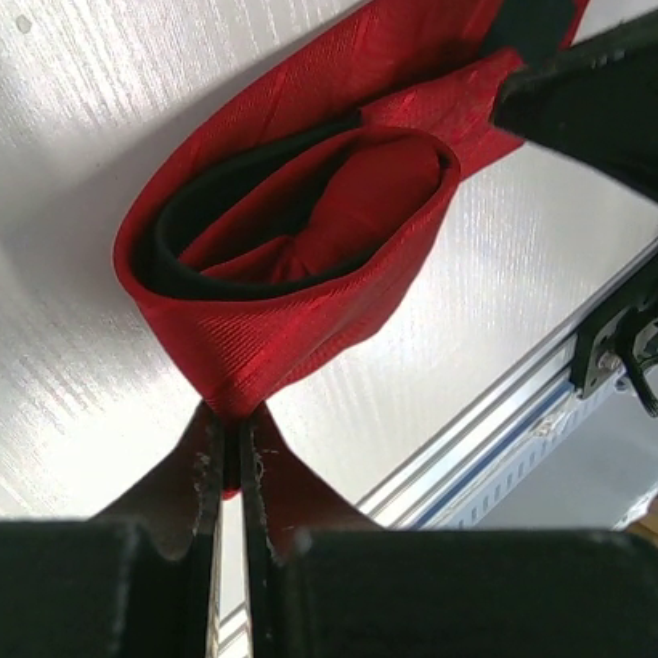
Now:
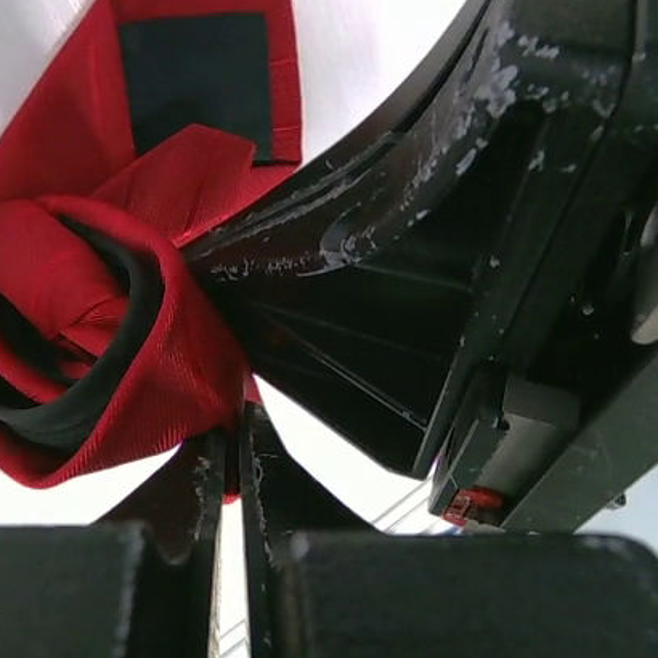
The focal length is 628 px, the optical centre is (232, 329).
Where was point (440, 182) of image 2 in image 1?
moved
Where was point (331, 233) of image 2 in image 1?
moved
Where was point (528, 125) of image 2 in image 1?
moved
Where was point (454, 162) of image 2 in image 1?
moved
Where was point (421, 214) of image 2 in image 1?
moved
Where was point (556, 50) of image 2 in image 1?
moved
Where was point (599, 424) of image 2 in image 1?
moved
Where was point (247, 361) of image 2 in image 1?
moved
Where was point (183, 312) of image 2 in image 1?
moved
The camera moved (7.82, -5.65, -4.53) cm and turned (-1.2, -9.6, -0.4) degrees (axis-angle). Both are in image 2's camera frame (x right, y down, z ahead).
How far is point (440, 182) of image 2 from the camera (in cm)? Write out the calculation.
Same point in image 1: it moved, so can't triangulate
Depth ≈ 7.9 cm
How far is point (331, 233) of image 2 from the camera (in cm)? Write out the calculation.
Same point in image 1: it moved, so can't triangulate
Depth ≈ 10.3 cm
